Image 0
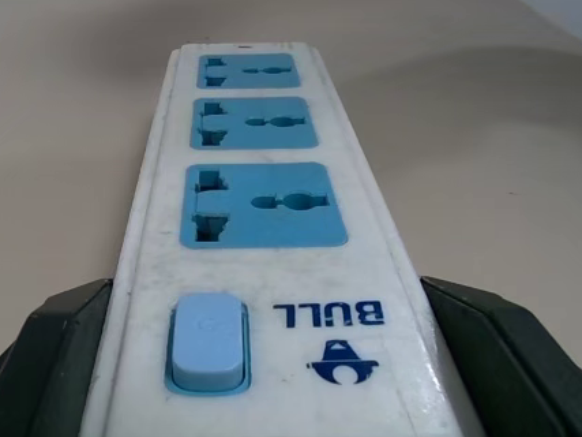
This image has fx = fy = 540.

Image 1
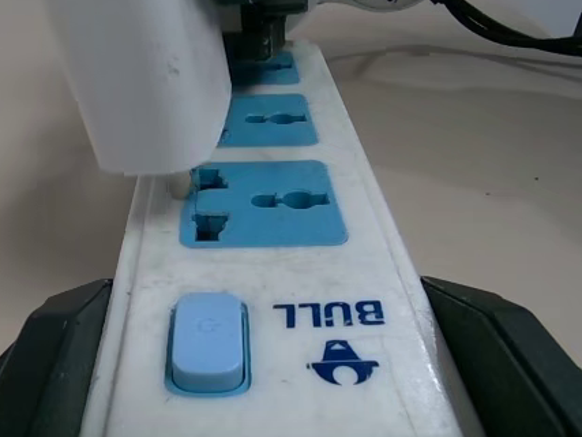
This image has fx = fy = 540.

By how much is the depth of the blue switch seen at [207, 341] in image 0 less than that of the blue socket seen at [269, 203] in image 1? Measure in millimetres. 42 millimetres
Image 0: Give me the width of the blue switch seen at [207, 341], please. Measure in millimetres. approx. 12 millimetres
